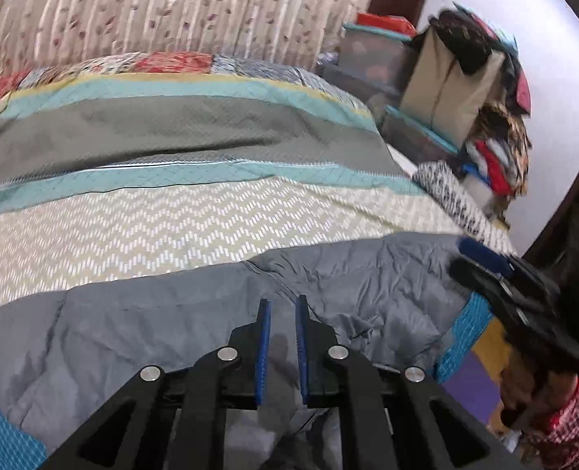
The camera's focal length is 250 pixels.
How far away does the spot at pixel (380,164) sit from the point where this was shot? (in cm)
73 cm

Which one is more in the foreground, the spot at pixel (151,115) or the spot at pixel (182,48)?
the spot at pixel (151,115)

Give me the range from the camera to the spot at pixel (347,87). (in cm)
112 cm

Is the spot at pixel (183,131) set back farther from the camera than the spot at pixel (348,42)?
nope

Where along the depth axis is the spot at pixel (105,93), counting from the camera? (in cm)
44 cm

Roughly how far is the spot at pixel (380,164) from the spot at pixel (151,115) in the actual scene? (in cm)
67 cm

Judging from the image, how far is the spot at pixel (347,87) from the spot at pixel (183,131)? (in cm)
97 cm

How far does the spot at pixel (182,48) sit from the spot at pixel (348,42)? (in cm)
91 cm

